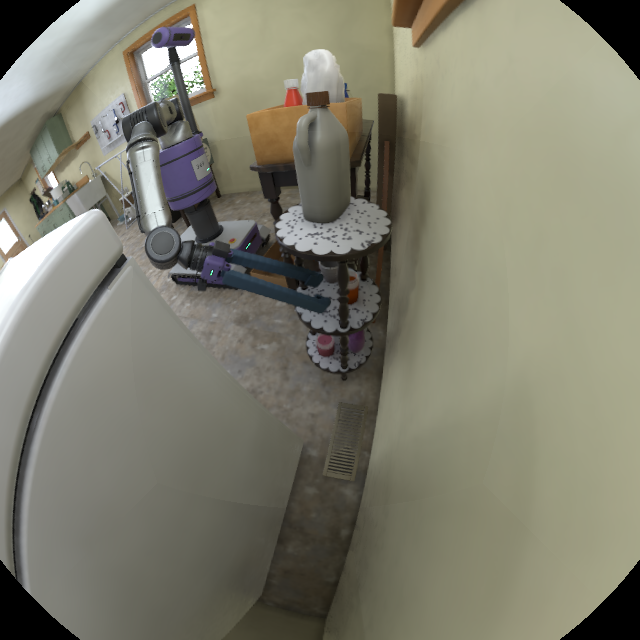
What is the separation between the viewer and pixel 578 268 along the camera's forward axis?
2.21 inches

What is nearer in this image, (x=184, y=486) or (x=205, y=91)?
(x=184, y=486)

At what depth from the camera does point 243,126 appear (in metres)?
1.626

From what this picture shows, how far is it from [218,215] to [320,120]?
1.992 meters

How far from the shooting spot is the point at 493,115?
10.3cm

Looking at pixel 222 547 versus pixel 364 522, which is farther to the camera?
pixel 364 522

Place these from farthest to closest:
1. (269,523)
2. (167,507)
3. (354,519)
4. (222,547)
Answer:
1. (354,519)
2. (269,523)
3. (222,547)
4. (167,507)

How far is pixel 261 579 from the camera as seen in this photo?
17.07 inches

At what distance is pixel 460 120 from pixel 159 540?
563 millimetres

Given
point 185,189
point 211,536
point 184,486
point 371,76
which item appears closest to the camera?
point 184,486

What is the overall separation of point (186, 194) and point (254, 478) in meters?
1.232

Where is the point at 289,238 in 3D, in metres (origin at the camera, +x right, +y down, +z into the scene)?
(-0.064, -0.171, 0.482)

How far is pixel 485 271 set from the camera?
0.509 ft

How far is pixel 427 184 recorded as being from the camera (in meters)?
0.379

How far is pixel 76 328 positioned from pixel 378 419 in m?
0.863

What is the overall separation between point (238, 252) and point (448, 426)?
55.1cm

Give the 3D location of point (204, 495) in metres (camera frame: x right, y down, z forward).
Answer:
(-0.150, 0.227, 0.229)

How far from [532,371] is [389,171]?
1228 millimetres

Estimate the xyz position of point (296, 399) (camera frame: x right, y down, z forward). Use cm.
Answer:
(-9.6, 32.3, 94.1)

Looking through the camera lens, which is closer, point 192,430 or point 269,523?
point 192,430

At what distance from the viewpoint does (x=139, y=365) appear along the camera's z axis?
0.148 metres

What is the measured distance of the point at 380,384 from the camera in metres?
0.945

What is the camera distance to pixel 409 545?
0.161m
